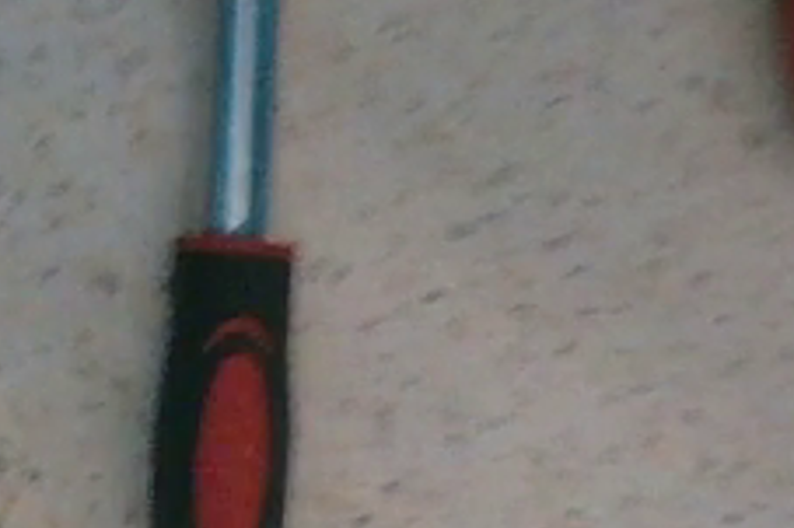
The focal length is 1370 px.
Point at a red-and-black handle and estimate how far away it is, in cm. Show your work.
Pixel: (225, 400)
Endpoints: (157, 461), (286, 469)
Apparent size = sqrt((286 - 157)^2 + (469 - 461)^2) = 129 px
True size ≈ 1.8 cm
Distance = focal length * true size / apparent size = 1370 * 1.8 / 129 = 19.1 cm
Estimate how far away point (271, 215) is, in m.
0.21
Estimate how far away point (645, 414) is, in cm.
23.3
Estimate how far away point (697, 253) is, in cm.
23.4
